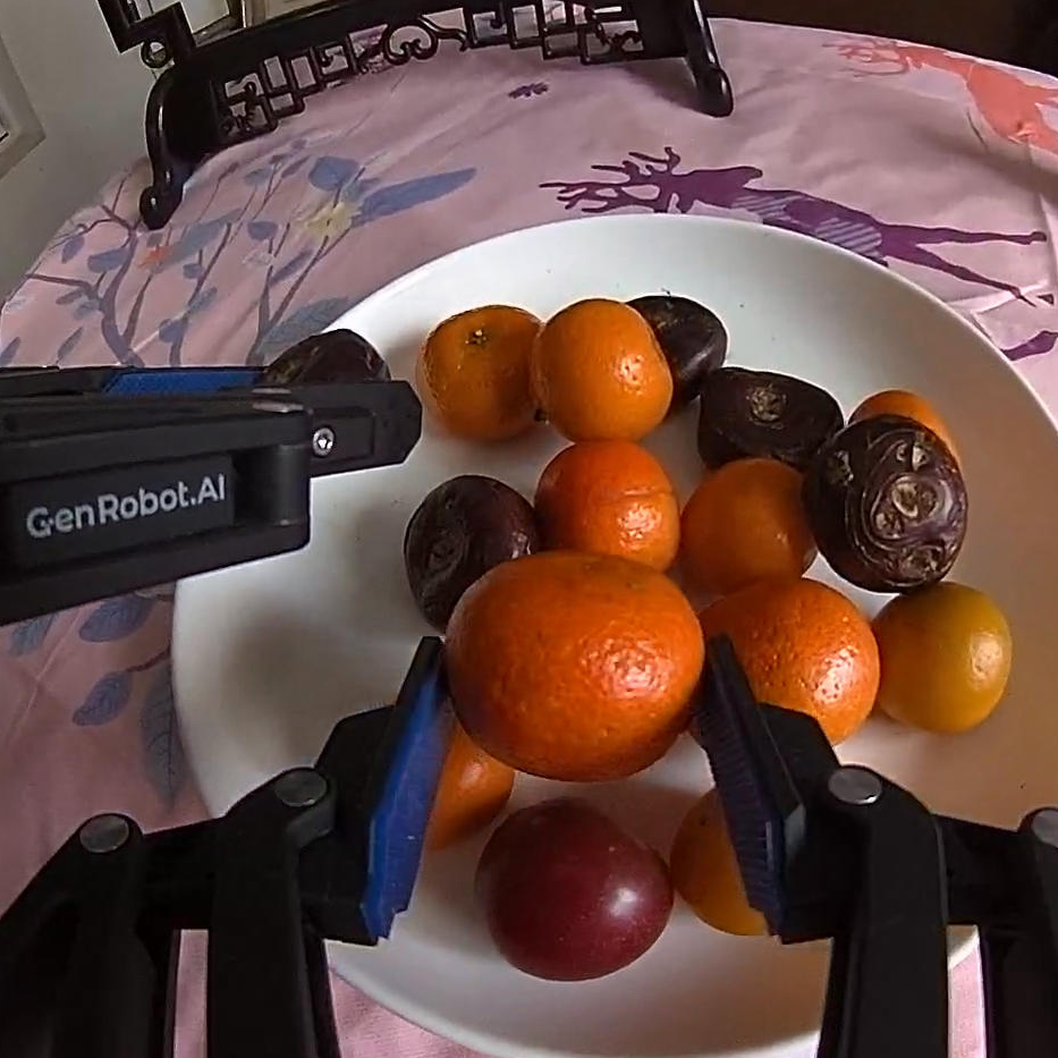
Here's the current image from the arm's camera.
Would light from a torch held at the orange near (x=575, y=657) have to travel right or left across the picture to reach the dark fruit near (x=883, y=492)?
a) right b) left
a)
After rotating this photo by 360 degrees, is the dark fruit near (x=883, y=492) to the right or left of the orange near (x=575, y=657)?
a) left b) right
b)
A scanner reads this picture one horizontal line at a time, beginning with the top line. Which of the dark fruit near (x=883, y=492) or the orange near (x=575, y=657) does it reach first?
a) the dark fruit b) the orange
a)
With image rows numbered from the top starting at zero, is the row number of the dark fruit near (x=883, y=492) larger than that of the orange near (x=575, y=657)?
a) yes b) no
b)
